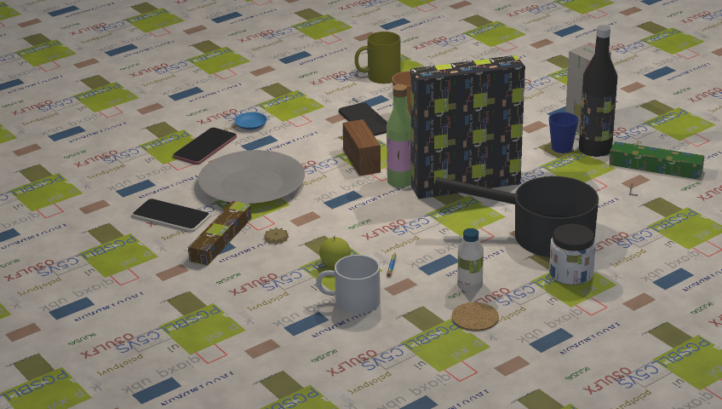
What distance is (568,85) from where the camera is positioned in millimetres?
3459

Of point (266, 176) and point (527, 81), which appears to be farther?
point (527, 81)

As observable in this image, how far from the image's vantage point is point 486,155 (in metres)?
3.231

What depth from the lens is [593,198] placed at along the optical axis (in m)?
3.085

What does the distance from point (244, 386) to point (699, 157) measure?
1.211m

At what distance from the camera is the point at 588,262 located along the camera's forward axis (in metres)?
2.927

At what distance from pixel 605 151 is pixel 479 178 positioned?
330 mm

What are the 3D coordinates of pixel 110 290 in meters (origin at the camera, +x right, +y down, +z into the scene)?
(-0.498, 0.170, 2.968)

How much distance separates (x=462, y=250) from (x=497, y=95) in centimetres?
42.5

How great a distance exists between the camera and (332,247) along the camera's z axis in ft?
9.801

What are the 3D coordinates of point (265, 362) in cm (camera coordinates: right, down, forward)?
(-17.7, 29.1, 275.4)

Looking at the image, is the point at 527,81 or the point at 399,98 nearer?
the point at 399,98

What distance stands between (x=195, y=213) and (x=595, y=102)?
918mm

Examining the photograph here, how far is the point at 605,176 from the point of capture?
3.311 m

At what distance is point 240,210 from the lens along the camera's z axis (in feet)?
10.338

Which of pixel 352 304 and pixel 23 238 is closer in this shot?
pixel 352 304

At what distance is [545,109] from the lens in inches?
141.43
